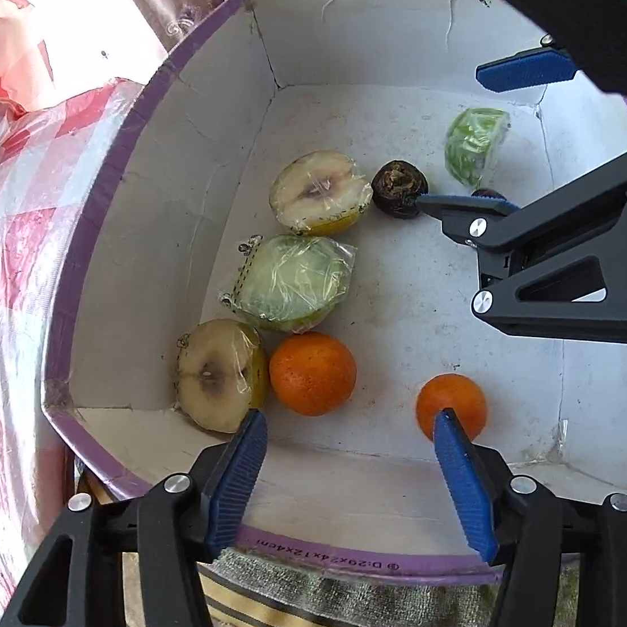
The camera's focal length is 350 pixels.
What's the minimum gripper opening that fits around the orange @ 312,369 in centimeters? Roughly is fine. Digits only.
4

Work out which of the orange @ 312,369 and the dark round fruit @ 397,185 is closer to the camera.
orange

